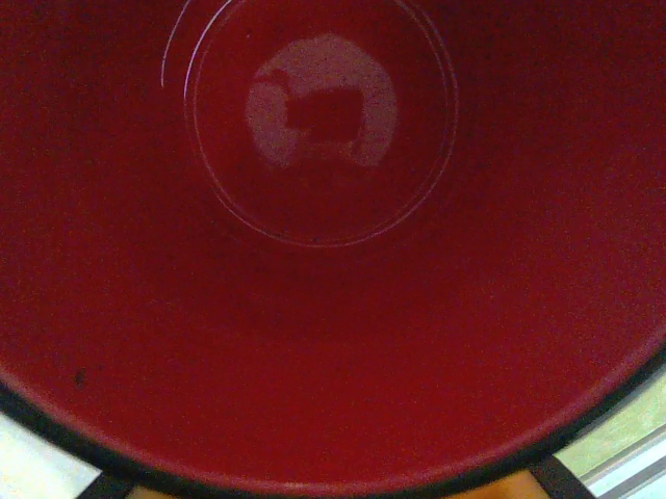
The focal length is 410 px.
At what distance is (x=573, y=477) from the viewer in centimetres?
5.4

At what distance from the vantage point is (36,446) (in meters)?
0.134

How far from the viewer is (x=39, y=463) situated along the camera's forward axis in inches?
5.32
